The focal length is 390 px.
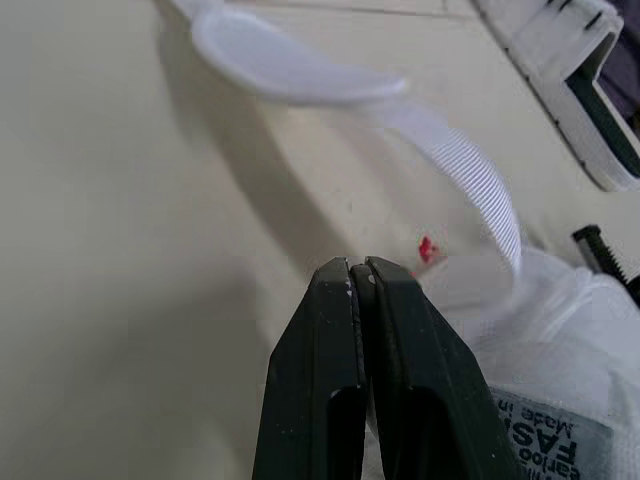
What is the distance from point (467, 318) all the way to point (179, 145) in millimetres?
107

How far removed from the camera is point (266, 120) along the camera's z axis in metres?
0.16

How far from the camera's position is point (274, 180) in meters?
0.15

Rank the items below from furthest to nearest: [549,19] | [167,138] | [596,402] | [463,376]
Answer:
[549,19] → [167,138] → [596,402] → [463,376]

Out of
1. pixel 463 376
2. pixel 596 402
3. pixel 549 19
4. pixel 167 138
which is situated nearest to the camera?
pixel 463 376

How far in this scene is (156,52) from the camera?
0.14 m

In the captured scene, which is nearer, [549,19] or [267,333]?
[267,333]

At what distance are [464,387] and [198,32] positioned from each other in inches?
5.67

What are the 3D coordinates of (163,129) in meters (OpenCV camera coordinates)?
(-0.053, -0.038, 0.131)

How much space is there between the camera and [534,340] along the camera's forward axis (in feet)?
0.35

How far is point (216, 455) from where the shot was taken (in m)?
0.10

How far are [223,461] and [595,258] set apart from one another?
24.9 cm

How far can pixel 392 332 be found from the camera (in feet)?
0.22

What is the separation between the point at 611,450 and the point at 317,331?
7.1 cm

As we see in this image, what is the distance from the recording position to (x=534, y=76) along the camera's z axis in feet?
1.15

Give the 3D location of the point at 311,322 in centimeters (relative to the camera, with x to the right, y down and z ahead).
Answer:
(-0.2, 1.4, 6.8)

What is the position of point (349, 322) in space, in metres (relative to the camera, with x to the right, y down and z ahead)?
(0.005, 0.014, 0.067)

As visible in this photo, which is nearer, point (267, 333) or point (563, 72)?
point (267, 333)

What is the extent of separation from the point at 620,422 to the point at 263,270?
3.92 inches

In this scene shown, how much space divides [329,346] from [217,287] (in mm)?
62

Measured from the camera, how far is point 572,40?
332 mm

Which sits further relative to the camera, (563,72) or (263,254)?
(563,72)

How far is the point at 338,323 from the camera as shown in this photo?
0.07 meters
